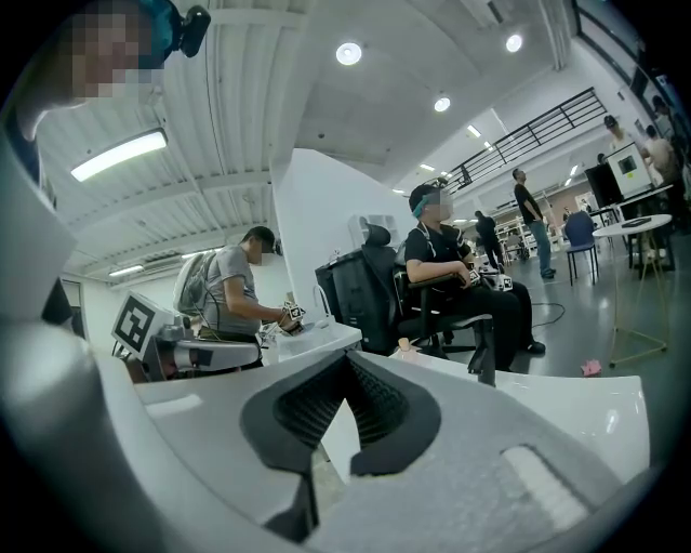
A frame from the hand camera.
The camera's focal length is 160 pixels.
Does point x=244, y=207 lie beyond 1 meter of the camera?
Yes.
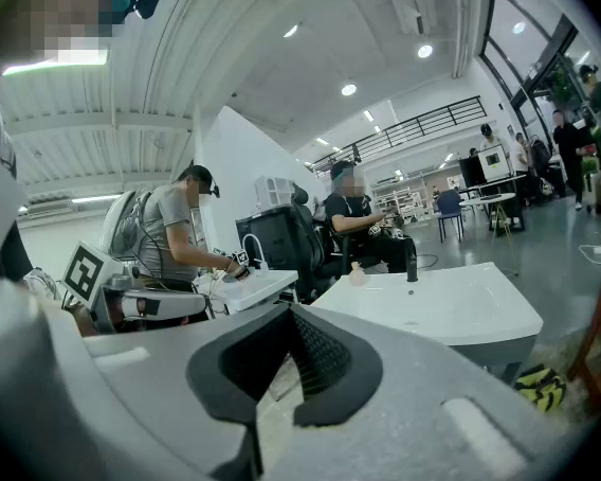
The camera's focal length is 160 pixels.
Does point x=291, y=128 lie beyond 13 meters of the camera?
No.
